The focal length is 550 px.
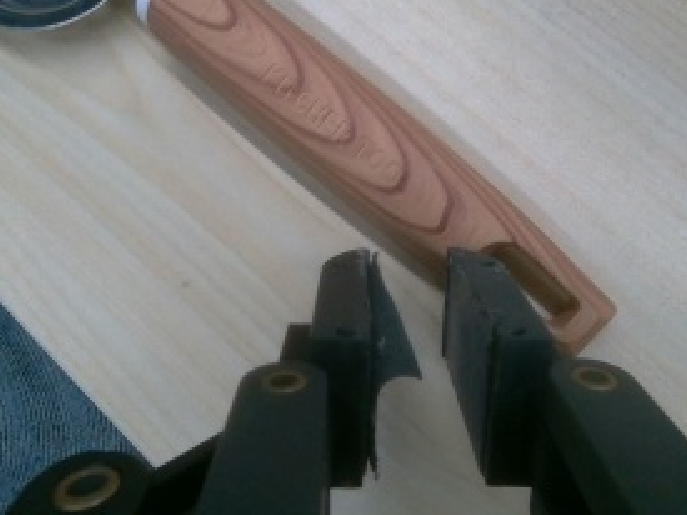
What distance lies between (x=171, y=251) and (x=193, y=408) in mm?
40

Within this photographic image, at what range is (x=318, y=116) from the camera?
12.3 cm

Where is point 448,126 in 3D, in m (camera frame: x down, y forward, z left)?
(-0.031, 0.129, -0.025)

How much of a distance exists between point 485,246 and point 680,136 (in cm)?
5.4

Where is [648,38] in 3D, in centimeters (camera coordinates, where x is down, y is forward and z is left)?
(-5.0, 12.2, -7.0)

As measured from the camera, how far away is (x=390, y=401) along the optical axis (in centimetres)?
13.0

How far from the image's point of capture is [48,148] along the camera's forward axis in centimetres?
14.5

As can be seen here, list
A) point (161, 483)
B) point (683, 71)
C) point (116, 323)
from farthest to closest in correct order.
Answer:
1. point (116, 323)
2. point (683, 71)
3. point (161, 483)

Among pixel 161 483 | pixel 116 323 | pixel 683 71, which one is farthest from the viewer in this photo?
pixel 116 323

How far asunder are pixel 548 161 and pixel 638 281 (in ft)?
0.112

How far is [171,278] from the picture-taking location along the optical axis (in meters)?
0.139

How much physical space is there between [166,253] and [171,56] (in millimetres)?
51

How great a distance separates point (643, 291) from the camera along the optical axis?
121mm

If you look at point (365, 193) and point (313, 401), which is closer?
point (313, 401)

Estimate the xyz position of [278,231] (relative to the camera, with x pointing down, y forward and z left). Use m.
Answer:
(-0.006, 0.135, 0.016)

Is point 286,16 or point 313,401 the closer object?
point 313,401

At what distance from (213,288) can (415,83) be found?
0.232 ft

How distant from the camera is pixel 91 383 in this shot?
14.1 centimetres

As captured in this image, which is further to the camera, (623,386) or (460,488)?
(460,488)

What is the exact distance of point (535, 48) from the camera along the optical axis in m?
0.126

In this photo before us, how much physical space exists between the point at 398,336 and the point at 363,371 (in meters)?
0.029

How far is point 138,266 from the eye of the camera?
0.140m

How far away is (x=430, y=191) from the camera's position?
120 mm
